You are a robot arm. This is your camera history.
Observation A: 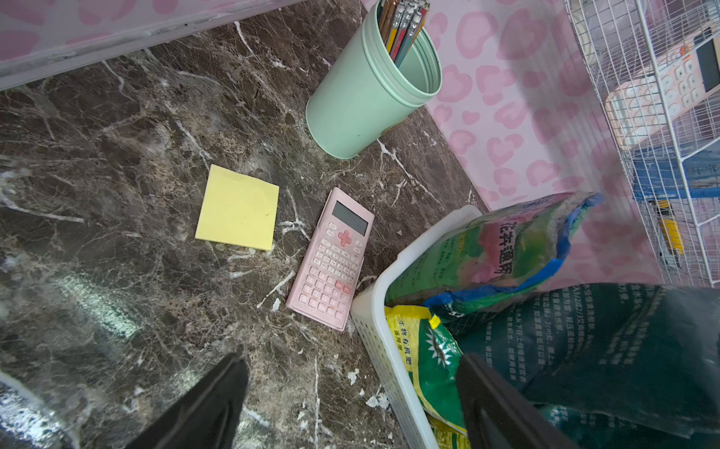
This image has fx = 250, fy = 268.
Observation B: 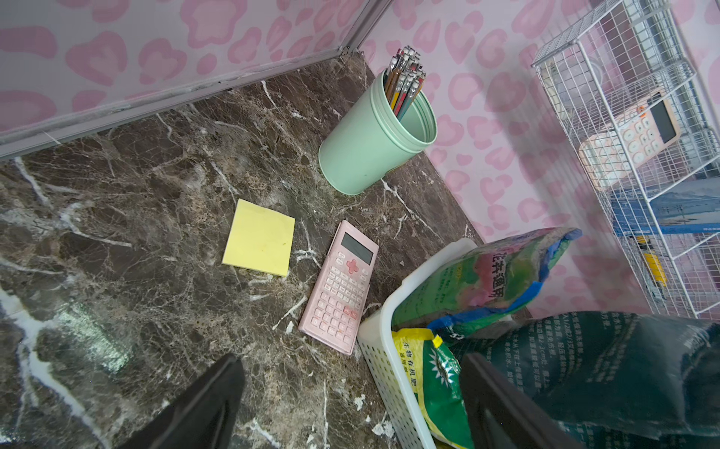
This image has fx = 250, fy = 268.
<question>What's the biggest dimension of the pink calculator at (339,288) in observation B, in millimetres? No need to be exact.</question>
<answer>159</answer>
